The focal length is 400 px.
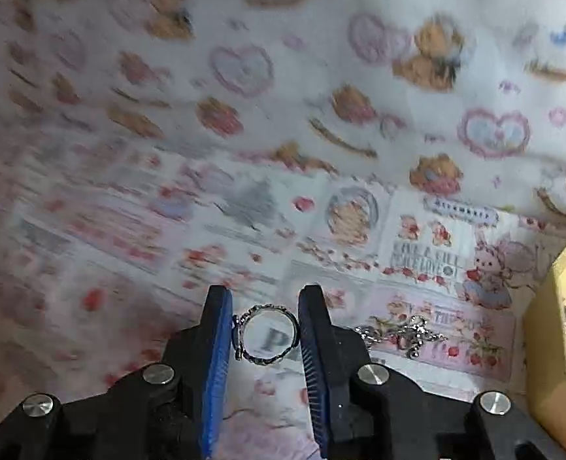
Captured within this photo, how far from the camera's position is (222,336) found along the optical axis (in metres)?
0.10

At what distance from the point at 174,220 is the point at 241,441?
124 mm

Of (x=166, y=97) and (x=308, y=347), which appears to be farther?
(x=166, y=97)

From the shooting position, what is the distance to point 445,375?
155 millimetres

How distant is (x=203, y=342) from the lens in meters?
0.09

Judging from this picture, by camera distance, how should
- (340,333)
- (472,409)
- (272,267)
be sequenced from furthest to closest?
(272,267)
(340,333)
(472,409)

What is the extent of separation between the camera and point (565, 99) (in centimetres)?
14.1

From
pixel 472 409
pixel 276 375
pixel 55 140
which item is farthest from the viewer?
pixel 55 140

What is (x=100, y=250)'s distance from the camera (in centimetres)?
20.6

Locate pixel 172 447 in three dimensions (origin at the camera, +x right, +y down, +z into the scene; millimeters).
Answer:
(-21, 44, 69)

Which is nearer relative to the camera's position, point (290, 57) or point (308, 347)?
point (308, 347)

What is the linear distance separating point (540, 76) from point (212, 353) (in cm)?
16.7

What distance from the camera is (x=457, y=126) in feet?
0.58

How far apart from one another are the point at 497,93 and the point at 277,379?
0.16m

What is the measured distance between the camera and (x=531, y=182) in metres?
0.18

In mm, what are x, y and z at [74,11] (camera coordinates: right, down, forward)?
(-128, -132, 195)

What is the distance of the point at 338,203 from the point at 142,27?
14.7cm

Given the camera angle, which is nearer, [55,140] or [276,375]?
[276,375]

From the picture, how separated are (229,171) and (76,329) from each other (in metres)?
0.13

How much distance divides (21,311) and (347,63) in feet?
0.70

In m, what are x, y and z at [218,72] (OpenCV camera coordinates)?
(-0.035, -0.085, 0.204)

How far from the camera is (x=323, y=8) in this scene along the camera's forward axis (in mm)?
154

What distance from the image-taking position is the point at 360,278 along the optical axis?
190mm
